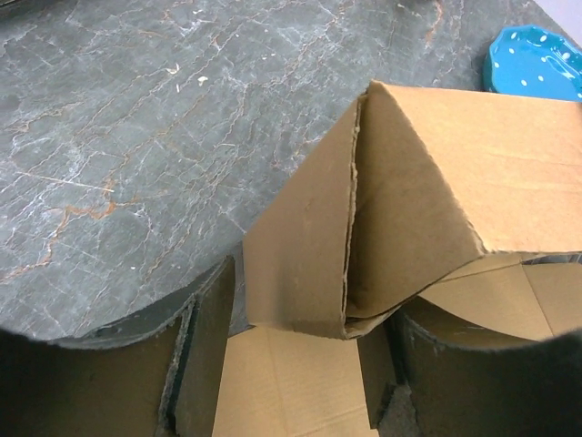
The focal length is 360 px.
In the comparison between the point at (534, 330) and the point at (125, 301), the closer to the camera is the point at (125, 301).
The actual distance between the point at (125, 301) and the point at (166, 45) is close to 8.5 in.
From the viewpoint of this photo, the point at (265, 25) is 13.5 in away.
